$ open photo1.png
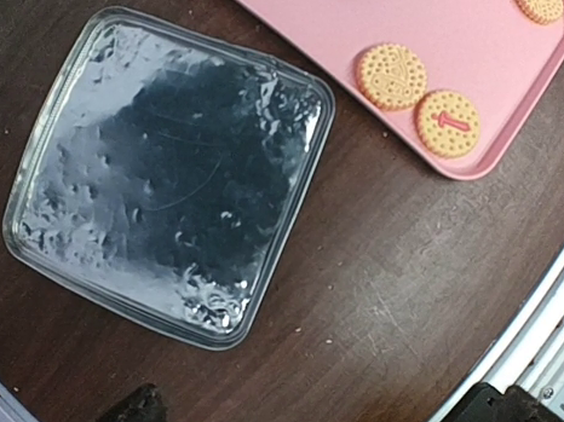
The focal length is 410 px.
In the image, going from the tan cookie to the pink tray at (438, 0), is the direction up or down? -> Up.
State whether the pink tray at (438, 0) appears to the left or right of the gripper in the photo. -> Right.
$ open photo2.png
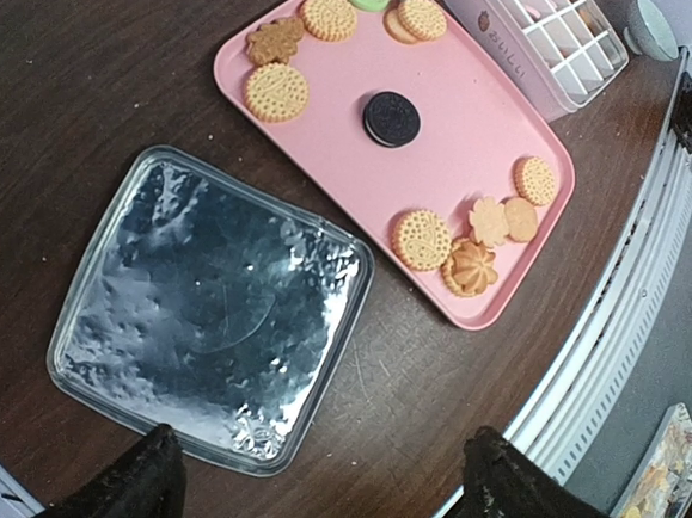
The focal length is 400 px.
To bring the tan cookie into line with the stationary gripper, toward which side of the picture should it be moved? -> Right.
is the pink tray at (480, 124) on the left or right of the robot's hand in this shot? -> Right.
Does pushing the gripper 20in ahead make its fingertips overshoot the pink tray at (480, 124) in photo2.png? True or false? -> True.
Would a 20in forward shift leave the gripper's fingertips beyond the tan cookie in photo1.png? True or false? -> True.
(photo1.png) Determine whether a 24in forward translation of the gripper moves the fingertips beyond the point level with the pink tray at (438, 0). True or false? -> True.
